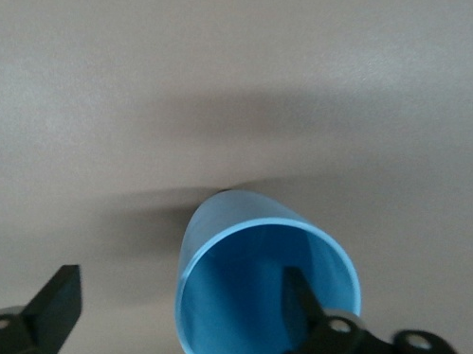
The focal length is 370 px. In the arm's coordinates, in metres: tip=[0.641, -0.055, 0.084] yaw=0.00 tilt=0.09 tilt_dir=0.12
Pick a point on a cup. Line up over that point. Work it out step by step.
Cup: at (258, 318)
Where the gripper would land: (180, 290)
Gap right in the image ≈ 0.039 m
Gap up in the image ≈ -0.025 m
Image right, in the arm's axes = (cos(yaw), sin(yaw)) = (cos(0.00), sin(0.00)) = (1.000, 0.000)
Image up, in the arm's axes = (-sin(yaw), cos(yaw)) = (0.000, 1.000)
Move = gap right * image right + gap up * image up = 0.039 * (1.000, 0.000) + (-0.025) * (0.000, 1.000) = (0.039, -0.025) m
Goal = tip + move = (0.641, -0.055) + (0.039, -0.025) = (0.680, -0.080) m
Length of the move = sqrt(0.039^2 + (-0.025)^2) = 0.046 m
Lined up before moving (within 0.02 m)? 0.046 >= 0.02, so no
